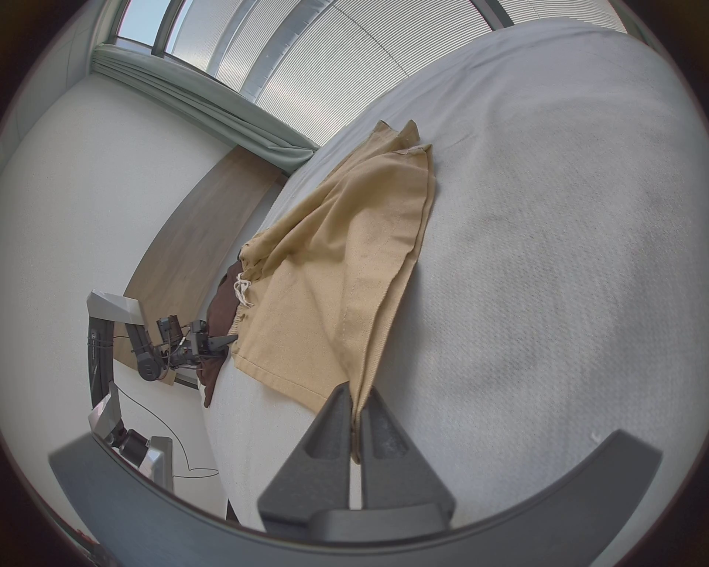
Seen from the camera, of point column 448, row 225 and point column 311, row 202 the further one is point column 311, row 202.
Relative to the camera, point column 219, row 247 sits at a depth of 903 mm.
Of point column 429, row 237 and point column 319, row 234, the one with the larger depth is point column 319, row 234.
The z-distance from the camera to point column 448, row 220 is 112 mm.
